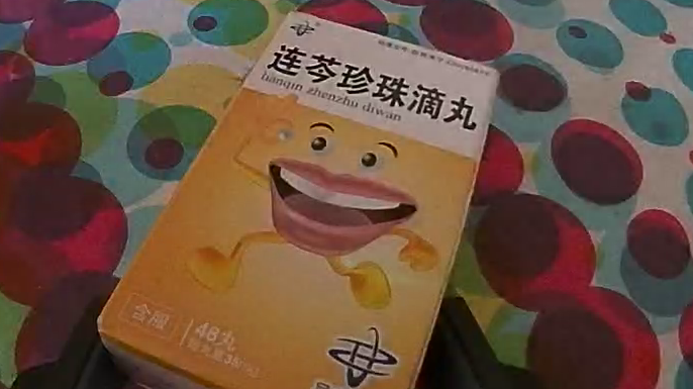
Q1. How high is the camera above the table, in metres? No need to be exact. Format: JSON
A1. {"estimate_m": 0.12}

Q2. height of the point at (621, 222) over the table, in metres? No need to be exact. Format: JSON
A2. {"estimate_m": 0.00}

